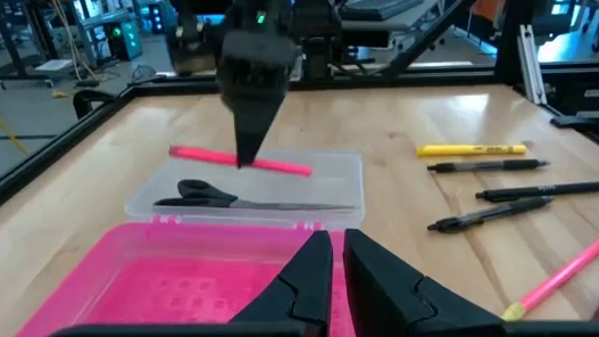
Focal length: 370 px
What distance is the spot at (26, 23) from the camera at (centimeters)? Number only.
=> 373.9
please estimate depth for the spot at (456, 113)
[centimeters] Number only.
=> 58.5
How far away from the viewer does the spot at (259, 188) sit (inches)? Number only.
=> 16.0
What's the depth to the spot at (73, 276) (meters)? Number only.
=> 0.270
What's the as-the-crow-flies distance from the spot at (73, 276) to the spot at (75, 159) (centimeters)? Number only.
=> 28.7
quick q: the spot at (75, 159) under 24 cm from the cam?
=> No.
